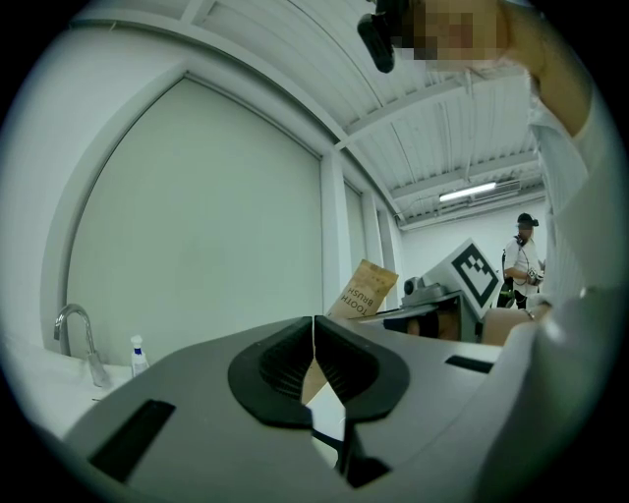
Along the viewing direction, how far away is point 301,157 (meters)? Digits only. Answer: 1.28
From the viewpoint of this shot, is point 283,263 under 0.5m away? Write 1 for yes and 0 for no. Answer: 0
Where along the depth axis is point 384,206, counting from the camera (meters)? Digits only. Answer: 2.61
Is it the case that point 189,248 is closer to the camera than point 314,132? Write 1 for yes and 0 for no. Answer: 1
Give me the range from the camera to point 363,171. (in meters) Digits only. Answer: 1.98
Is distance camera to point 387,243 smaller than 4m? Write 1 for yes and 0 for no. Answer: 1
